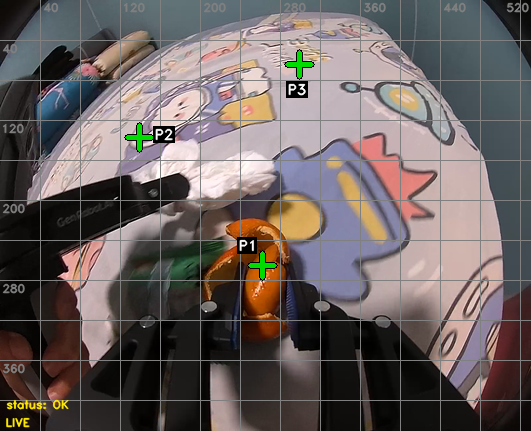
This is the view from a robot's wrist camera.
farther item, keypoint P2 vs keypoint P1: Keypoint P2
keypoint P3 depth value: 28.1 centimeters
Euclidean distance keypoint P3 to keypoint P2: 30.7 centimeters
